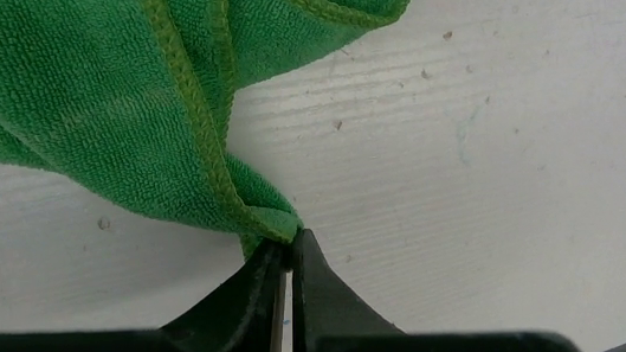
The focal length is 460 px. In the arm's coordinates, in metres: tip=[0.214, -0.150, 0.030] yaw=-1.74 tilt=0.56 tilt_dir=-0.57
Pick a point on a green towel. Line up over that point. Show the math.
Green towel: at (109, 5)
Going straight down, the gripper lands at: (282, 211)
Offset right in the image ≈ -0.046 m
Offset up in the image ≈ 0.069 m
Image right, in the arm's axes = (cos(yaw), sin(yaw)) = (cos(-1.74), sin(-1.74)) = (-0.168, -0.986)
Image up, in the arm's axes = (-sin(yaw), cos(yaw)) = (0.986, -0.168)
Move = offset right * image right + offset up * image up = -0.046 * (-0.168, -0.986) + 0.069 * (0.986, -0.168) = (0.076, 0.034) m
New position = tip + move = (0.214, -0.150) + (0.076, 0.034) = (0.290, -0.116) m
Distance to move = sqrt(0.076^2 + 0.034^2) = 0.083 m
Lined up before the move (within 0.02 m)? 0.083 >= 0.02, so no
